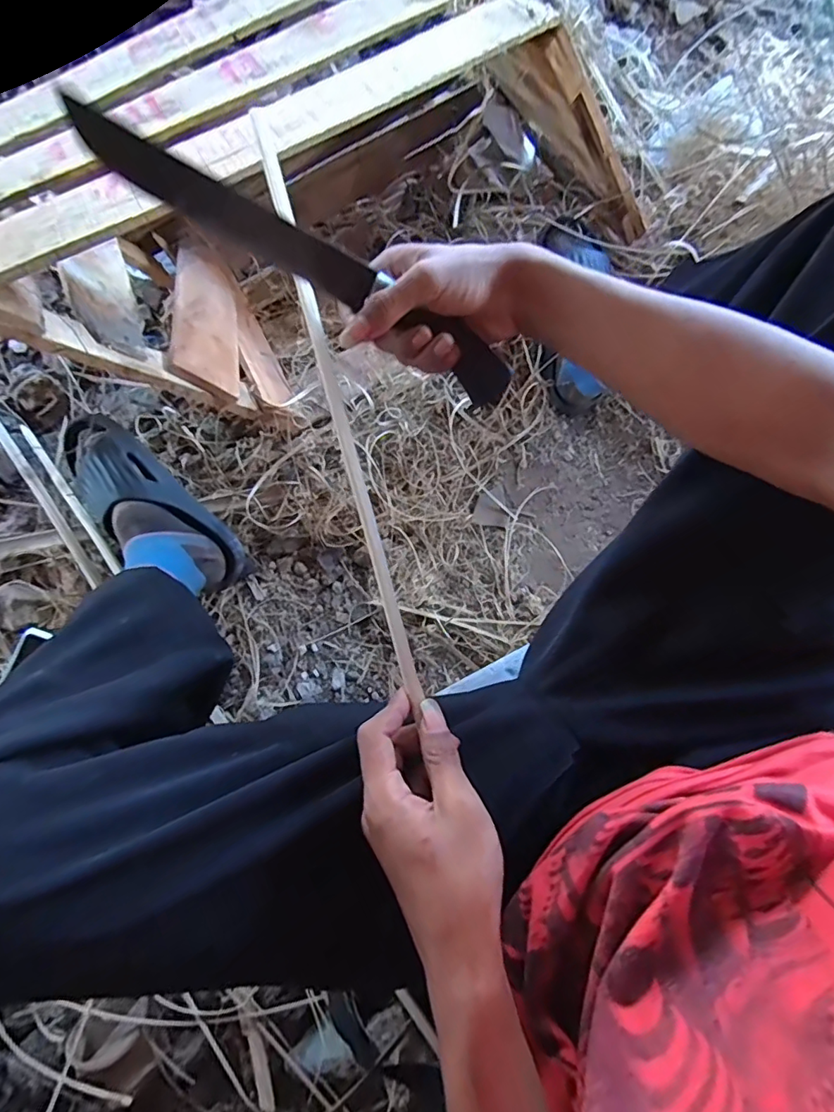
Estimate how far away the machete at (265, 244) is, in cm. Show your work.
Edges: (60, 99), (507, 388)
Physical size ~ 34.9 cm
Apparent size = sqrt((507 - 60)**2 + (388 - 99)**2) = 532 px
Focal length ~ 530 px
Distance from the camera = focal length * physical size / apparent size = 530 * 34.9 / 532 = 34.8 cm
